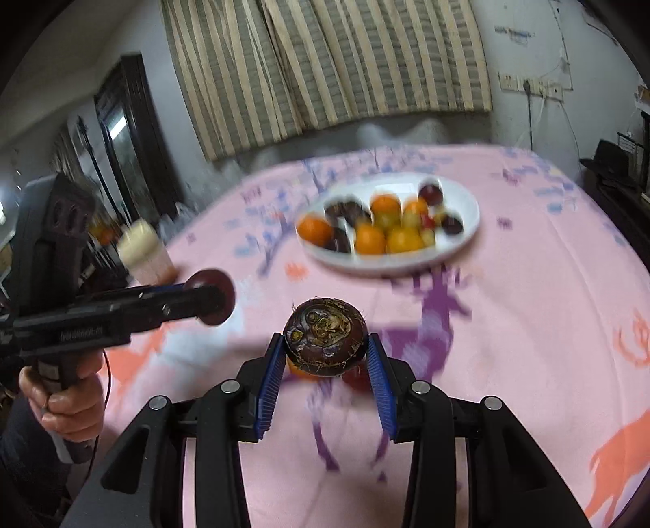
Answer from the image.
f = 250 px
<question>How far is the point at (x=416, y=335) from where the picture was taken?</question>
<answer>0.203 m</answer>
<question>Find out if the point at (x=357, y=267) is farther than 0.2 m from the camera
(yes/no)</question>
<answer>yes</answer>
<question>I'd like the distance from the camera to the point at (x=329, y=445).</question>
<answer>0.151 m</answer>
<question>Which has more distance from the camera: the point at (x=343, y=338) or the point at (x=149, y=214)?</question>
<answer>the point at (x=149, y=214)</answer>
